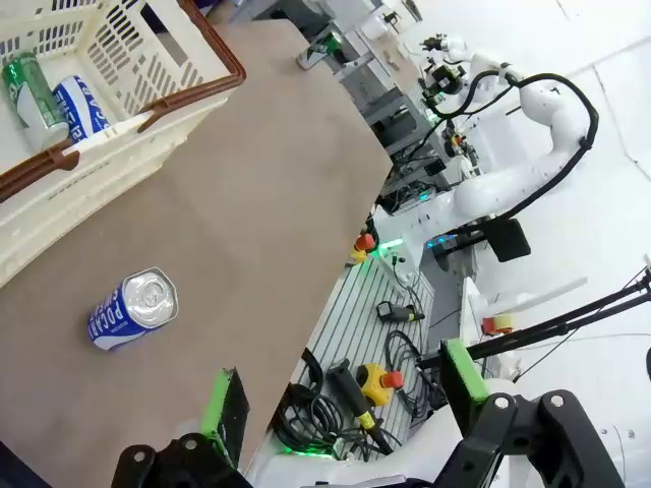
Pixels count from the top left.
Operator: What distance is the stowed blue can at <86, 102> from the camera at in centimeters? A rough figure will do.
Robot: In camera coordinates, the stowed blue can at <86, 102> has a depth of 34 cm.
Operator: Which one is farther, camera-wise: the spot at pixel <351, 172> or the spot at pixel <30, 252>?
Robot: Of the two, the spot at pixel <351, 172> and the spot at pixel <30, 252>, the farther is the spot at pixel <351, 172>.
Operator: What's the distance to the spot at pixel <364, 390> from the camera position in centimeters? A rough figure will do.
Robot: The spot at pixel <364, 390> is at a depth of 81 cm.
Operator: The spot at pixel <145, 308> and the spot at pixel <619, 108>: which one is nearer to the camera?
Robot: Weighing the spot at pixel <145, 308> against the spot at pixel <619, 108> for camera distance, the nearer is the spot at pixel <145, 308>.
